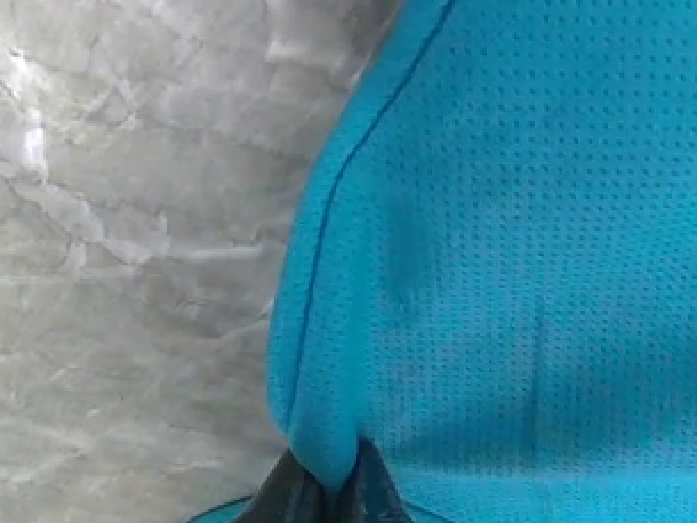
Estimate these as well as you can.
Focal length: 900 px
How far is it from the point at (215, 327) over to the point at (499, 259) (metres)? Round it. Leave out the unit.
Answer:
0.04
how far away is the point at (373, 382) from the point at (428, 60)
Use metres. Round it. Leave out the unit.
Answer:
0.05
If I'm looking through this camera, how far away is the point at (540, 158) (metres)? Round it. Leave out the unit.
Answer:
0.11
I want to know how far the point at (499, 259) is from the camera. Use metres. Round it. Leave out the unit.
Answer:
0.12
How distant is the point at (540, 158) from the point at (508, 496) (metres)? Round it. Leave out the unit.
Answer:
0.06
